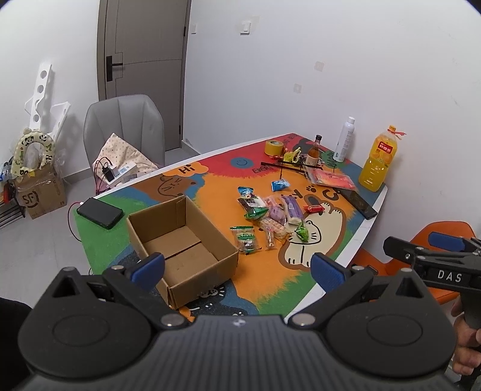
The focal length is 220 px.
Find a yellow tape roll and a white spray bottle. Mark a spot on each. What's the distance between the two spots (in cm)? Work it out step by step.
Yellow tape roll: pixel (275, 147), depth ≈ 94.9 cm
White spray bottle: pixel (344, 140), depth ≈ 97.3 cm
Difference in the image plane ≈ 36.0 cm
Depth difference = 97.3 − 94.9 = 2.4 cm
Distance = √(difference in the image plane² + depth difference²) = √(36.0² + 2.4²) = 36.1 cm
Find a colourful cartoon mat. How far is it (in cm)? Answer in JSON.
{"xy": [264, 279], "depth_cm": 49.2}
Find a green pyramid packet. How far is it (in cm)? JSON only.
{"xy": [301, 233], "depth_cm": 58.6}
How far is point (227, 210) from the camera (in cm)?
66.3
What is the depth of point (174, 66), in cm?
187.8
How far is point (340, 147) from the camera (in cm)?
100.8
